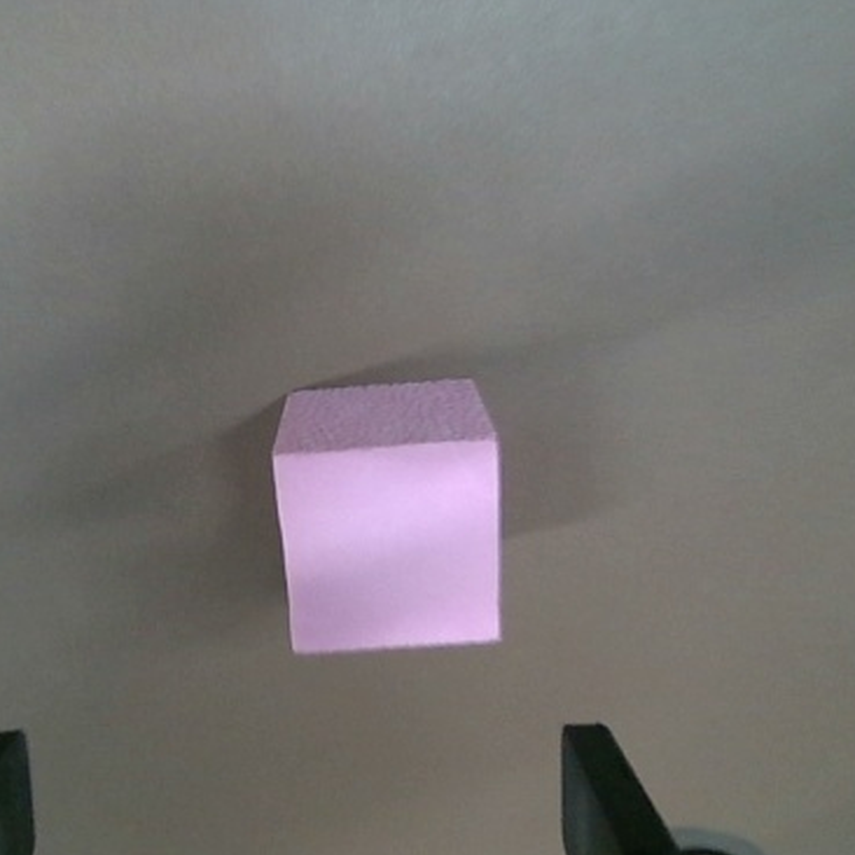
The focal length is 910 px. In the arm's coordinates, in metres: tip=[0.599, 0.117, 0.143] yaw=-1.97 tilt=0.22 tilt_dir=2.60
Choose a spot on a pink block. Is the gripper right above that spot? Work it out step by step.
Pink block: pixel (386, 470)
Going straight down, the gripper lands at: (324, 533)
Error right in the picture ≈ 0.016 m
Error up in the picture ≈ 0.019 m
Picture right, in the arm's axes = (cos(yaw), sin(yaw)) = (cos(-1.97), sin(-1.97)) = (-0.389, -0.921)
Picture up, in the arm's axes = (-sin(yaw), cos(yaw)) = (0.921, -0.389)
Move = error right × picture right + error up × picture up = 0.016 × (-0.389, -0.921) + 0.019 × (0.921, -0.389) = (0.011, -0.022) m
Goal = tip + move = (0.599, 0.117) + (0.011, -0.022) = (0.610, 0.095) m
Distance to move = √(0.011² + (-0.022)²) = 0.025 m
Lined up (within 0.02 m)? 0.025 ≥ 0.02, so no
